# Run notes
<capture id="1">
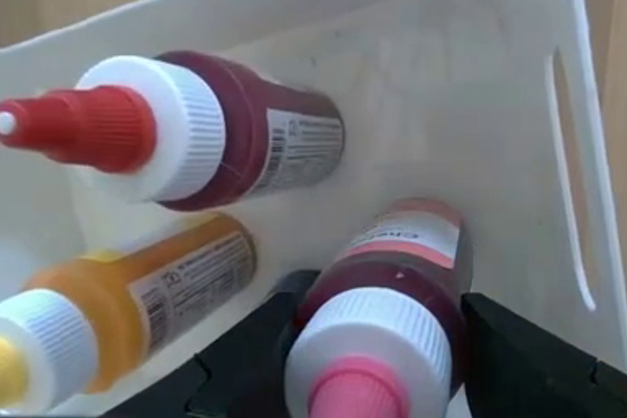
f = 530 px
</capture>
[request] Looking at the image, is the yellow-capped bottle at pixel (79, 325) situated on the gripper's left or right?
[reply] left
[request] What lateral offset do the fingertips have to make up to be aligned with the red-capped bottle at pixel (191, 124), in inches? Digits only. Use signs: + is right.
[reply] -1.4
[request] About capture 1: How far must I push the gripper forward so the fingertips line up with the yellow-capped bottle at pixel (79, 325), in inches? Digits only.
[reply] 0.4
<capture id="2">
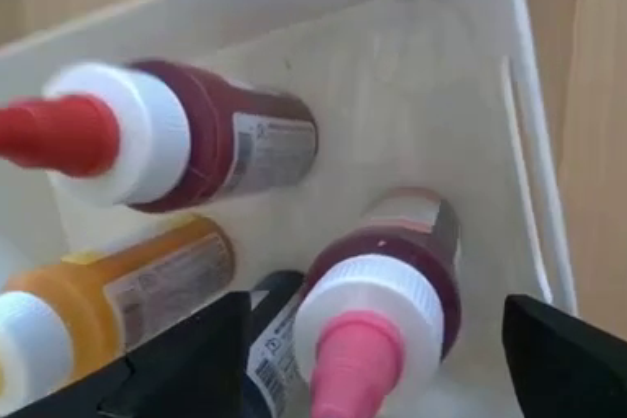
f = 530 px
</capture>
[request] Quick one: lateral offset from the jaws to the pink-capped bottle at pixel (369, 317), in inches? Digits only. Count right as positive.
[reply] -0.1
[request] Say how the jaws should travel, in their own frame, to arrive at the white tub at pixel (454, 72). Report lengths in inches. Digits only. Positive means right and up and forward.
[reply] (1.3, 1.7, 3.3)
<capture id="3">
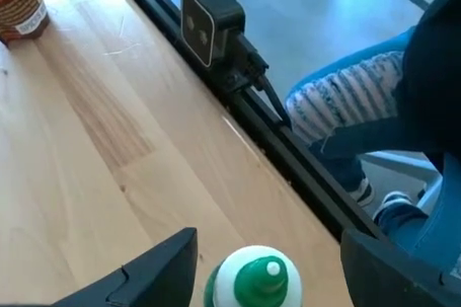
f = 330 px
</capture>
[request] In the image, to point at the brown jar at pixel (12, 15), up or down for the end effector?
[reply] up
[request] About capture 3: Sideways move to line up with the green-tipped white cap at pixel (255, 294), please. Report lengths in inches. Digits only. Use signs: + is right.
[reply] -0.2
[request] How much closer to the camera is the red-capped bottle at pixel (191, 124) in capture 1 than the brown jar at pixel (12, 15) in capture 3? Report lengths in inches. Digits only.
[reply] 6.1
